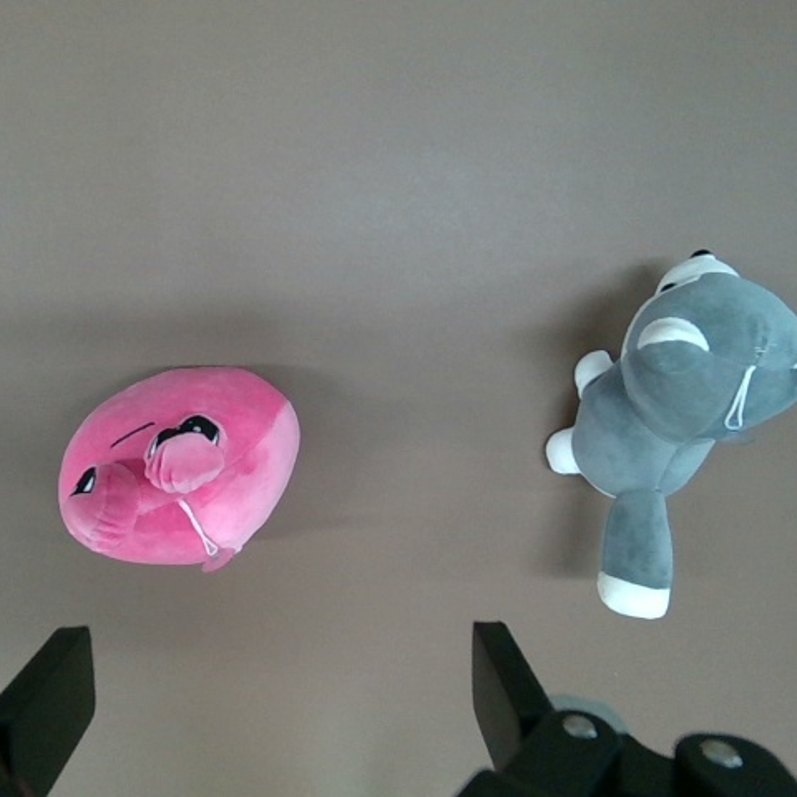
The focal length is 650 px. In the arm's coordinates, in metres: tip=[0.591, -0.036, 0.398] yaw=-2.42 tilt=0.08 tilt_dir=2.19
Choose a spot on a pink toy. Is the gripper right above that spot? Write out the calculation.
Pink toy: pixel (185, 465)
Where the gripper would land: (312, 378)
Gap right in the picture: about -0.071 m
Gap up in the picture: about -0.019 m
Picture right, in the arm's axes = (cos(yaw), sin(yaw)) = (cos(-2.42), sin(-2.42)) = (-0.751, -0.661)
Picture up, in the arm's axes = (-sin(yaw), cos(yaw)) = (0.661, -0.751)
Move = gap right * picture right + gap up * picture up = -0.071 * (-0.751, -0.661) + (-0.019) * (0.661, -0.751) = (0.041, 0.061) m
Target = tip + move = (0.591, -0.036) + (0.041, 0.061) = (0.632, 0.025) m
Distance to move = sqrt(0.041^2 + 0.061^2) = 0.073 m
Lined up (within 0.02 m)? 0.073 >= 0.02, so no
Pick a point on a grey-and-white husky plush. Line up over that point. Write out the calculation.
Grey-and-white husky plush: pixel (688, 399)
Where the gripper would land: (312, 378)
Gap right in the picture: about 0.251 m
Gap up in the picture: about 0.005 m, after correcting for the viewing angle (in raw pixels, the point is below the landing spot)
Picture right, in the arm's axes = (cos(yaw), sin(yaw)) = (cos(-2.42), sin(-2.42)) = (-0.751, -0.661)
Picture up, in the arm's axes = (-sin(yaw), cos(yaw)) = (0.661, -0.751)
Move = gap right * picture right + gap up * picture up = 0.251 * (-0.751, -0.661) + 0.005 * (0.661, -0.751) = (-0.185, -0.170) m
Target = tip + move = (0.591, -0.036) + (-0.185, -0.170) = (0.406, -0.206) m
Distance to move = sqrt((-0.185)^2 + (-0.170)^2) = 0.251 m
Lined up before the move (within 0.02 m)? 0.251 >= 0.02, so no
